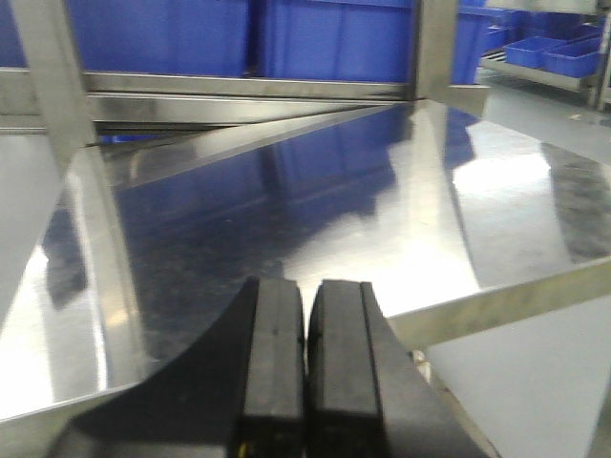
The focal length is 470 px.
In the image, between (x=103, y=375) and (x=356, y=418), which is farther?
(x=103, y=375)

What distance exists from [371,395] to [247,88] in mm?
740

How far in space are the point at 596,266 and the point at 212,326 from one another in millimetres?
362

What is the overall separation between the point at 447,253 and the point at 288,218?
0.502ft

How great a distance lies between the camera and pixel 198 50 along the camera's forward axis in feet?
2.484

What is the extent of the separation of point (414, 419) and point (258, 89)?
75.0 cm

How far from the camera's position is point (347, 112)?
2.666 ft

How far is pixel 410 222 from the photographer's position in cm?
44.1

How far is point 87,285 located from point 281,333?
304mm

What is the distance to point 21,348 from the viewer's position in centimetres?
28.8

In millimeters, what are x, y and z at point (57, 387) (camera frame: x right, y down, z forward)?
(-129, 99, 258)

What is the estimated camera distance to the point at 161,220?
460mm

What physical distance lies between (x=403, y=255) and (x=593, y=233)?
165mm

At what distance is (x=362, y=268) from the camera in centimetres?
36.7

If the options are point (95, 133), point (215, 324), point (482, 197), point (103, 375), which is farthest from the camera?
point (95, 133)

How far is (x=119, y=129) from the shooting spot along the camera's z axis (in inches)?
28.54

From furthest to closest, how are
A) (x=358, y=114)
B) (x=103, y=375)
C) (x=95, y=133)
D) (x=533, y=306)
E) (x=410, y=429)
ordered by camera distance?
1. (x=358, y=114)
2. (x=95, y=133)
3. (x=533, y=306)
4. (x=103, y=375)
5. (x=410, y=429)

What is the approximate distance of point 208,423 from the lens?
0.061 meters

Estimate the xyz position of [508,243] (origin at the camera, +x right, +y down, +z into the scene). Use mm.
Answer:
(178, 31, 394)

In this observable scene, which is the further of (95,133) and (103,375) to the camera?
(95,133)

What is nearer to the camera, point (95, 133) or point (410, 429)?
point (410, 429)

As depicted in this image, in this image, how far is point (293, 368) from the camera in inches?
3.17

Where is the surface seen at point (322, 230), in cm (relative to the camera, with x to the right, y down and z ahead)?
(2.5, 2.2, 43.3)
